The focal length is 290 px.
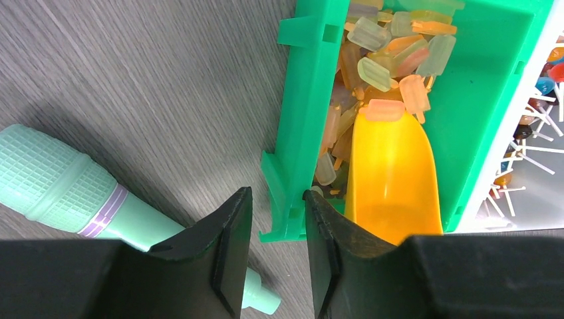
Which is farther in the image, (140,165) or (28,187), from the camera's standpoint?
(140,165)

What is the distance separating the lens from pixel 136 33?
0.169 meters

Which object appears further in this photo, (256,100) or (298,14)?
(256,100)

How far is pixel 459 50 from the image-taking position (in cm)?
18.1

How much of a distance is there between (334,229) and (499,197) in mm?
251

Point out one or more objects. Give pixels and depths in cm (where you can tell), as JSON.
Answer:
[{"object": "mint-green bottle", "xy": [66, 189], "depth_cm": 15.5}, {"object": "table", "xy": [145, 73], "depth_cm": 17.9}, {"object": "green bin", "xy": [296, 119]}]

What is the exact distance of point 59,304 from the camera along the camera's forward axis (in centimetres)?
2.9

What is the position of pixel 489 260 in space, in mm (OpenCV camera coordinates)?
(24, 11, 32)

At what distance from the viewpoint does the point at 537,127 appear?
0.239m

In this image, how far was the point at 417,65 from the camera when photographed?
188mm

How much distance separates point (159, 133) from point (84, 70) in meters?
0.056

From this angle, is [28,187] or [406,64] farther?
[406,64]

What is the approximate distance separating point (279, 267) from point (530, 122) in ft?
0.809

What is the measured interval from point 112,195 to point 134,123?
0.048 meters

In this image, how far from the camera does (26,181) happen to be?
14.6 cm

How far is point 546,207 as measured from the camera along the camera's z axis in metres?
0.235

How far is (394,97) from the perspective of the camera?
19.6cm

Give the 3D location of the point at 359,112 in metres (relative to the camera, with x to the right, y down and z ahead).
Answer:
(0.052, -0.033, 0.191)
